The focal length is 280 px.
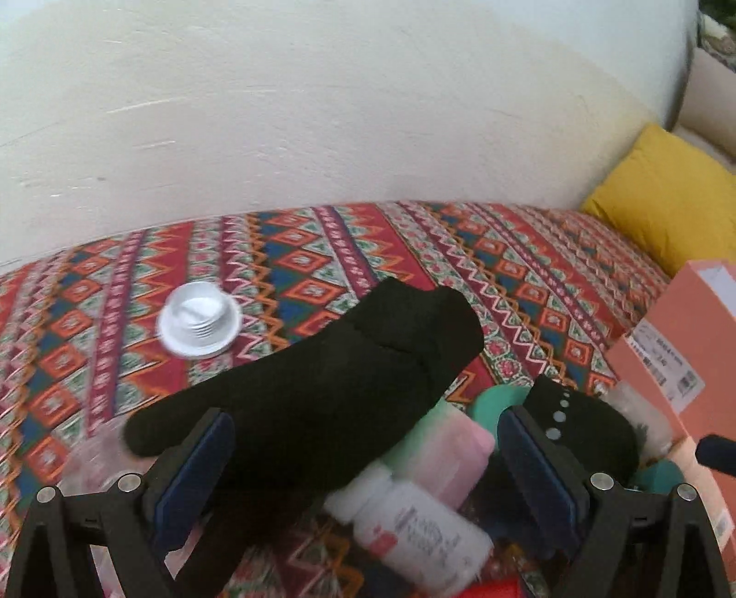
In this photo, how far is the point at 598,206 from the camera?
20.57 inches

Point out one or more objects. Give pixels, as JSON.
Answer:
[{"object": "white lid", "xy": [200, 320]}, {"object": "bed", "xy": [506, 258]}, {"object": "yellow cushion", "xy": [667, 193]}, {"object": "long black sock", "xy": [322, 391]}]

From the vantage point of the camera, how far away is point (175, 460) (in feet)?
0.221

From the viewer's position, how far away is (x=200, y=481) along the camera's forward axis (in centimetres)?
7.0

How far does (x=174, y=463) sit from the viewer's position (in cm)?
6.6
